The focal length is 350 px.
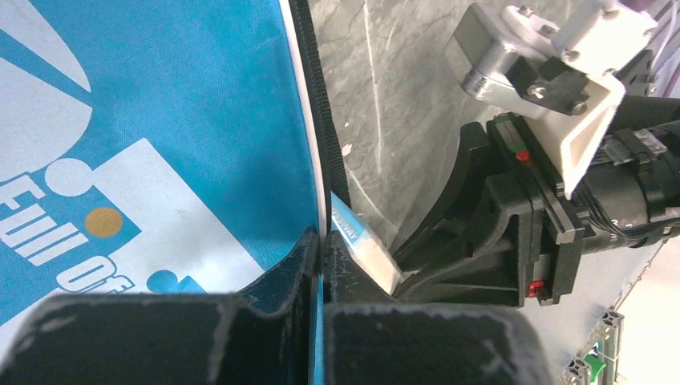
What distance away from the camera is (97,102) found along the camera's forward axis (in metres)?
0.134

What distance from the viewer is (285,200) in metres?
0.165

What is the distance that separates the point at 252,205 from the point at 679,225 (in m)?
0.206

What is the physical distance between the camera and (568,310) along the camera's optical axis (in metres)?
0.529

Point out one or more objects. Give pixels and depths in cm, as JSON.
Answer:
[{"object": "thin blue fabric", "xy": [159, 120], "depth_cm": 14.7}]

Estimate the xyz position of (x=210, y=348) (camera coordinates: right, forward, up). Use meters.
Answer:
(-0.012, 0.032, -0.014)

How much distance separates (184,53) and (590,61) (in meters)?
0.150

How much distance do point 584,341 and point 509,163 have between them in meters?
0.672

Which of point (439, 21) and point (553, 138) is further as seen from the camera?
point (439, 21)

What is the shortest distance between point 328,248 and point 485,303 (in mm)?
143

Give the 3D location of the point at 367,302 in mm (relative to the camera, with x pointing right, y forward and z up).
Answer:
(6, 74, -23)

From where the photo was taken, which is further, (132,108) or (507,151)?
(507,151)

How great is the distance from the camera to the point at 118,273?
0.154 meters

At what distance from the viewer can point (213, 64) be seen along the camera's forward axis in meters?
0.145

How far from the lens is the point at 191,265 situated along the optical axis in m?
0.170

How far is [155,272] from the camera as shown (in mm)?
162

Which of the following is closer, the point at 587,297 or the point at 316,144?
the point at 316,144

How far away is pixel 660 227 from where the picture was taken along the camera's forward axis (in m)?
0.165
